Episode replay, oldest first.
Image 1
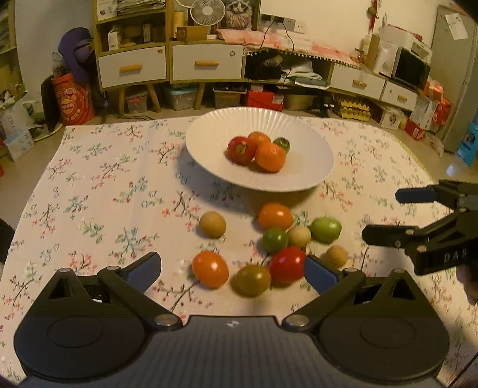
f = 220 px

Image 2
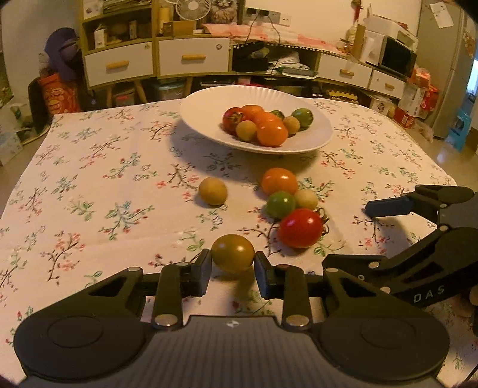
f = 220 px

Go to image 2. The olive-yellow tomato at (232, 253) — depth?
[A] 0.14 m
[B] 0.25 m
[A]
